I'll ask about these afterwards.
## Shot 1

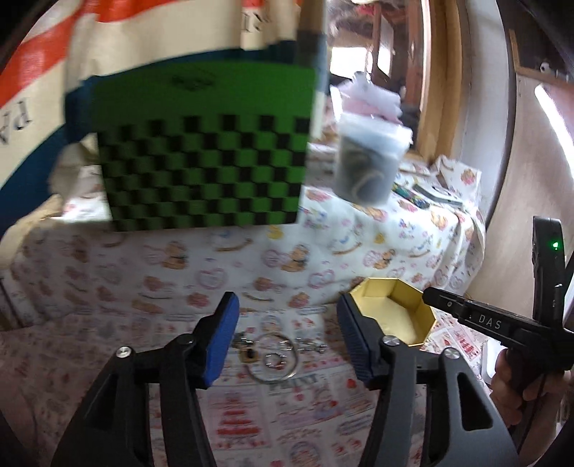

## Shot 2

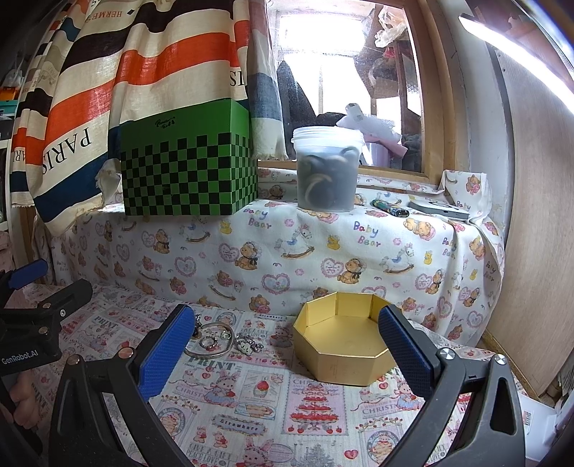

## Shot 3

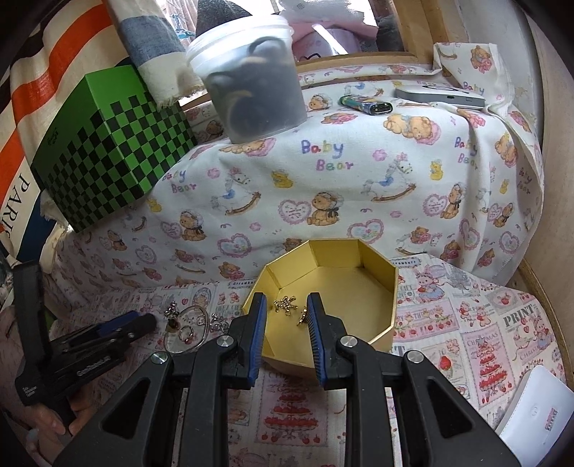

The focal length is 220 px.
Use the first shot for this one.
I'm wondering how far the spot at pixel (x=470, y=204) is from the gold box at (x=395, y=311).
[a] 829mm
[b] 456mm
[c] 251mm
c
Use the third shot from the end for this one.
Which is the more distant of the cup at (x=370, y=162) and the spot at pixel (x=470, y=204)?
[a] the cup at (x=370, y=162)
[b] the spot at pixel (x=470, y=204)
b
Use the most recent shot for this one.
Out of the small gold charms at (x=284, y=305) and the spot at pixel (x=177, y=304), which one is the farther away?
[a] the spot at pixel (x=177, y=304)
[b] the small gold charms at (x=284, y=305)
a
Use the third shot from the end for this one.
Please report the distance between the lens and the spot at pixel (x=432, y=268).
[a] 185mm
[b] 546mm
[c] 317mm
c
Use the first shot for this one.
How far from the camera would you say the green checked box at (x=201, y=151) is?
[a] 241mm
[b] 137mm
b
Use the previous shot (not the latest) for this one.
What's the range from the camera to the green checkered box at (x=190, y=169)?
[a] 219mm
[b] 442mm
a
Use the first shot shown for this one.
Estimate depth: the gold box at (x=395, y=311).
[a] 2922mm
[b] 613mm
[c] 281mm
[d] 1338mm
c
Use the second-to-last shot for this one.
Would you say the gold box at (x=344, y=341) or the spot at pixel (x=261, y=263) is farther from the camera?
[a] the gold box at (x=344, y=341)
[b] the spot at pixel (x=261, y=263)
b
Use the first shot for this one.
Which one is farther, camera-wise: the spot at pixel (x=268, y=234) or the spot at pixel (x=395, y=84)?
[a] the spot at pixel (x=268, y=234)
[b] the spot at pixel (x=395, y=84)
b
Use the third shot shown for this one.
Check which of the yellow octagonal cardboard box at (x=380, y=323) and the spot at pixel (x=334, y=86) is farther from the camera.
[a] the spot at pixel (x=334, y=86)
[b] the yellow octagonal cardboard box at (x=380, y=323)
a
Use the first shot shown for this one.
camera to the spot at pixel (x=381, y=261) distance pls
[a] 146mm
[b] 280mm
b
